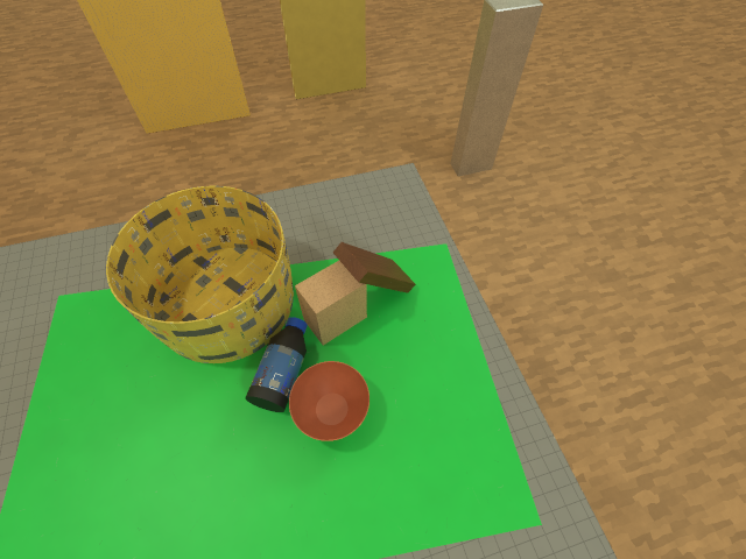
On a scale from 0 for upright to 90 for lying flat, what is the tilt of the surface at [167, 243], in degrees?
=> 3
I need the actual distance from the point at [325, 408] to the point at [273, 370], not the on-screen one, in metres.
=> 0.09
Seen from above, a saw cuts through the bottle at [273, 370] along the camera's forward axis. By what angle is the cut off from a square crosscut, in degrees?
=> 76
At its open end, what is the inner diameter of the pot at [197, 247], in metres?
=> 0.22
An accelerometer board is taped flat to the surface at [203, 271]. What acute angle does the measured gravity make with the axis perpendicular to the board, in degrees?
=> 0
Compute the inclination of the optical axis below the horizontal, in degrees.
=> 57
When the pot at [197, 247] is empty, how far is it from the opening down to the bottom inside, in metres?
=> 0.14
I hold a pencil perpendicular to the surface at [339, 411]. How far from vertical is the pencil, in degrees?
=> 1
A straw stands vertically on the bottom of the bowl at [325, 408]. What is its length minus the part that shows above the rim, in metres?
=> 0.04
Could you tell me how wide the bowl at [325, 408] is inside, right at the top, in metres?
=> 0.10
